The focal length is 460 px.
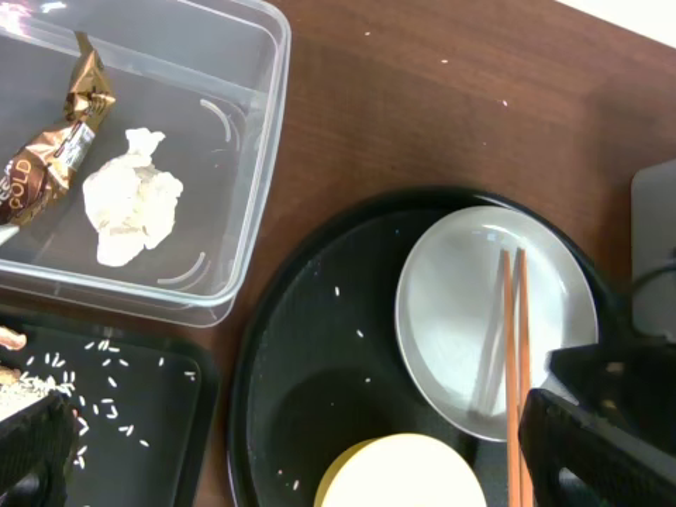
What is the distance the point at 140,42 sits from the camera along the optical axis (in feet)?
1.068

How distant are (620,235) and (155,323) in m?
0.444

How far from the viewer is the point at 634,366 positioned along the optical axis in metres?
0.271

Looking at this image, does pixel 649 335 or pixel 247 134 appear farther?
pixel 649 335

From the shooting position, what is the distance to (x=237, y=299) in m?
0.334

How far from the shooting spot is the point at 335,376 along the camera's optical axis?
34.4 centimetres

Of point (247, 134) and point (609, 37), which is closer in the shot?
point (247, 134)

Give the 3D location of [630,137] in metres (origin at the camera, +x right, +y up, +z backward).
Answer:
(0.310, 0.124, -0.509)

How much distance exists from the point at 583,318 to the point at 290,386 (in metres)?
0.262

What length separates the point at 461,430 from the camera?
1.210 ft

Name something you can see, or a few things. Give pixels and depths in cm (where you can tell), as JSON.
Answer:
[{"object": "gold wrapper", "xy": [41, 161], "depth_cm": 27.9}, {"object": "shallow black tray", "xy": [133, 409], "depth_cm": 29.5}, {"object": "clear box", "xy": [245, 168]}]

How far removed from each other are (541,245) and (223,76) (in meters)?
0.305

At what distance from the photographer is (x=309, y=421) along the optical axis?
0.331 metres

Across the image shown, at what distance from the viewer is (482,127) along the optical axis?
446 mm

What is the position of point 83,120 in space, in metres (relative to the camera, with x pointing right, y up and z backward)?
(-0.171, 0.090, -0.294)

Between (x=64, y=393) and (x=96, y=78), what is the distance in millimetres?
209

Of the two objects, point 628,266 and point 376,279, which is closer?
point 376,279

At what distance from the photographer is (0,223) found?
0.851 ft
